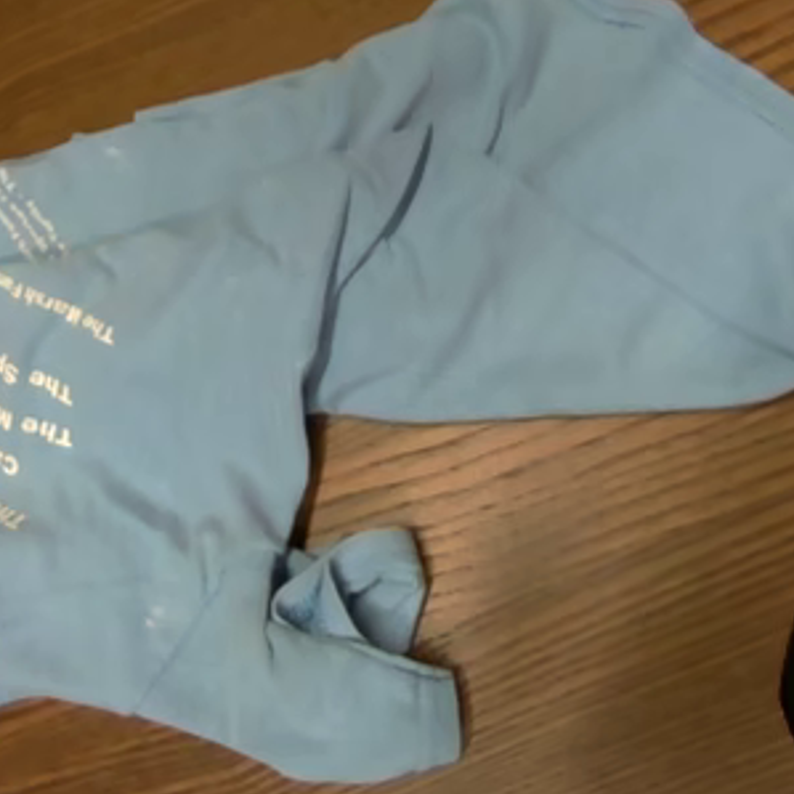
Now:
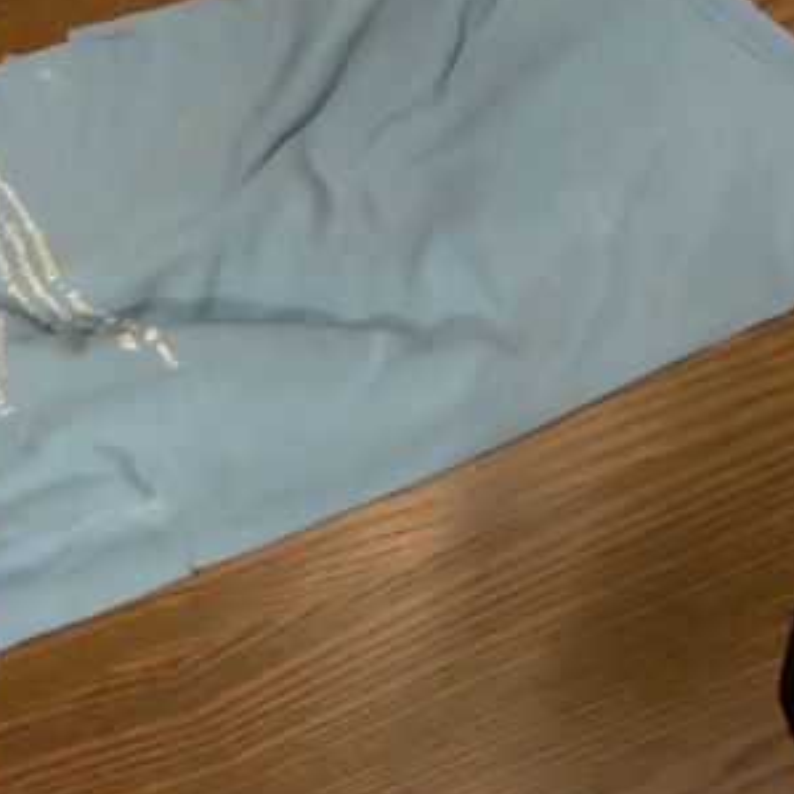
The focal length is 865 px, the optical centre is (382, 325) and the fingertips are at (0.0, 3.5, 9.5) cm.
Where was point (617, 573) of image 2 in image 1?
[650, 639]
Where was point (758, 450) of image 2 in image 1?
[785, 520]
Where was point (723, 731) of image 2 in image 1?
out of view
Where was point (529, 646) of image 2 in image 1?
[562, 711]
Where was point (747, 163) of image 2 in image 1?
[772, 222]
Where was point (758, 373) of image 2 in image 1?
[784, 446]
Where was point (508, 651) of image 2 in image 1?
[541, 716]
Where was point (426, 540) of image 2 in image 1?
[461, 604]
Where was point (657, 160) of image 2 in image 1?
[689, 226]
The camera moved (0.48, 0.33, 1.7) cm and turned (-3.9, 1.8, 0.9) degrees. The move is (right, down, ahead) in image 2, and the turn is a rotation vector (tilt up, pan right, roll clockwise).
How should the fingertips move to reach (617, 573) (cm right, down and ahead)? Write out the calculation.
In image 1: (650, 639)
Lens distortion: small
Corrected for the turn = (650, 639) rotated by (3.9, -1.8, -0.9) degrees = (619, 567)
Parallax in y = 567 - 573 = -6 px, too small to triangulate
Depth by eye ≈ 28.9 cm
Right of the camera = (x - centre x) * depth / focal length = (617 - 382) * 28.9 / 865 = 7.9 cm
Down from the camera = (y - centre y) * depth / focal length = (573 - 325) * 28.9 / 865 = 8.3 cm
Offset = (right, down, depth) - fingertips = (7.9, 8.3, 28.9) - (0.0, 3.5, 9.5) = (7.9, 4.8, 19.4) cm
Would the fingertips close on that exact spot? no
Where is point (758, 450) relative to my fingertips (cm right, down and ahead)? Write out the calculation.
In image 1: (785, 520)
Lens distortion: small
Corrected for the turn = (785, 520) rotated by (3.9, -1.8, -0.9) degrees = (750, 451)
Parallax in x = 750 - 758 = -8 px, too small to triangulate
Depth by eye ≈ 28.5 cm
Right of the camera = (x - centre x) * depth / focal length = (758 - 382) * 28.5 / 865 = 12.4 cm
Down from the camera = (y - centre y) * depth / focal length = (450 - 325) * 28.5 / 865 = 4.1 cm
Offset = (right, down, depth) - fingertips = (12.4, 4.1, 28.5) - (0.0, 3.5, 9.5) = (12.4, 0.6, 19.0) cm
Would the fingertips close on that exact spot? no
